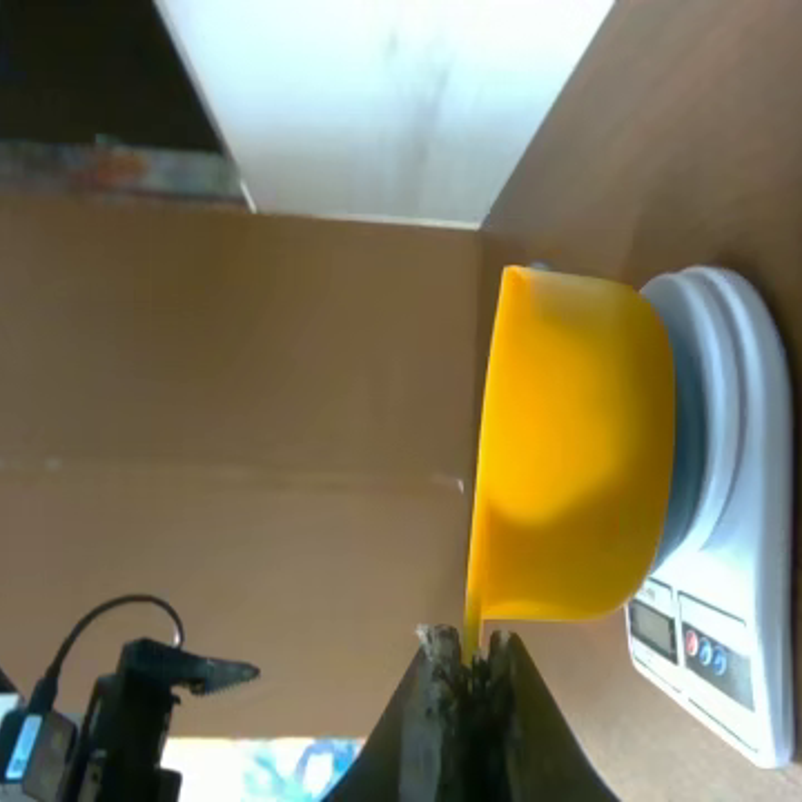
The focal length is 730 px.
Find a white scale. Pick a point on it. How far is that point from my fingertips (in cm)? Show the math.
Where the fingertips would meet: at (482, 665), depth ≈ 9.5 cm
White scale: at (709, 609), depth ≈ 32.9 cm
Ahead = object depth - fingertip depth = 32.9 - 9.5 = 23.4 cm
Right of the fingertips ≈ 10.3 cm
Down from the fingertips ≈ 6.1 cm
Straight-line distance = √(ahead² + right² + down²) = √(23.4² + 10.3² + 6.1²) = 26.3 cm
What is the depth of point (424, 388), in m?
1.159
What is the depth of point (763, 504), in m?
0.294
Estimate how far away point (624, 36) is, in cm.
54.6
